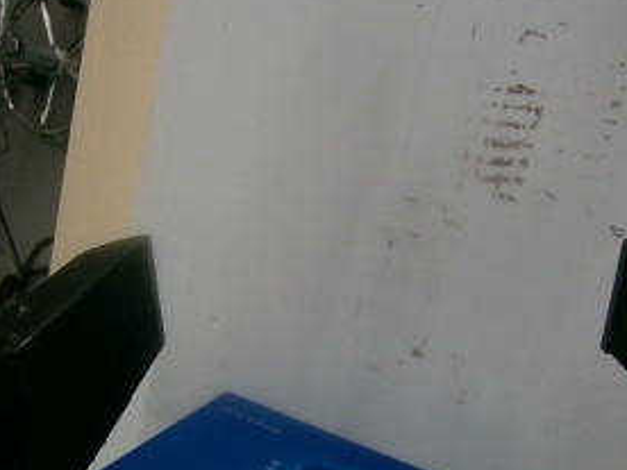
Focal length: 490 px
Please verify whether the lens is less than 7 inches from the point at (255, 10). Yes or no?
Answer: No
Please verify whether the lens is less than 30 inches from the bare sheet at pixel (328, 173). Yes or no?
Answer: Yes
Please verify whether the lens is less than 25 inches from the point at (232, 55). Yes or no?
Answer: Yes
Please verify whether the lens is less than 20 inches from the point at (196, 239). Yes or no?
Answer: Yes
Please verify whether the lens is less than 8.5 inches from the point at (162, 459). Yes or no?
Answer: No
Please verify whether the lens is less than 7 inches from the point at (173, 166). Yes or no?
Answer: No
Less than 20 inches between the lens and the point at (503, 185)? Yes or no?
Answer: Yes
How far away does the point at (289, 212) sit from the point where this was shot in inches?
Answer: Somewhere near 14.0 inches.
